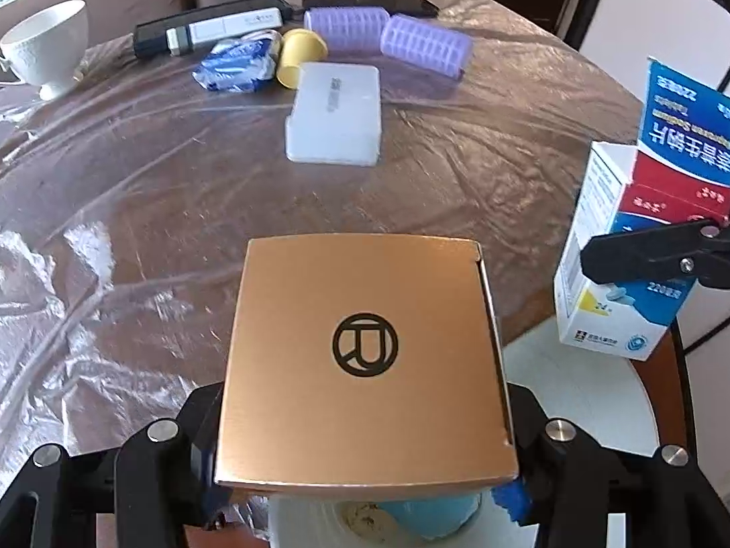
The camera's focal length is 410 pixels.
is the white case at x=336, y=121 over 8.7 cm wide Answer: nope
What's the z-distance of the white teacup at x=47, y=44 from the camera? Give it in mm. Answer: Somewhere near 214 mm.
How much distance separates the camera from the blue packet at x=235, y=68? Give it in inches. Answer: 9.7 in from the camera.
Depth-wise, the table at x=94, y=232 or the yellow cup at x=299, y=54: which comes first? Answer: That would be the table.
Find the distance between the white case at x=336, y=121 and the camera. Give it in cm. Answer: That's 21.9 cm.
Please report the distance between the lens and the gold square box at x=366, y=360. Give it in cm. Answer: Roughly 7.0 cm.
